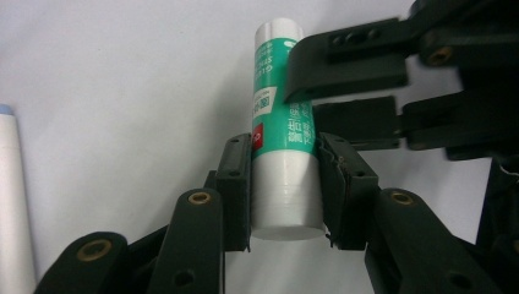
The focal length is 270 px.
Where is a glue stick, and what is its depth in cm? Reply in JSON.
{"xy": [287, 202], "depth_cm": 7.5}
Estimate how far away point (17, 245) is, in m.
0.127
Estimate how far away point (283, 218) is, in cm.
7.4
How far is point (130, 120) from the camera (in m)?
0.165
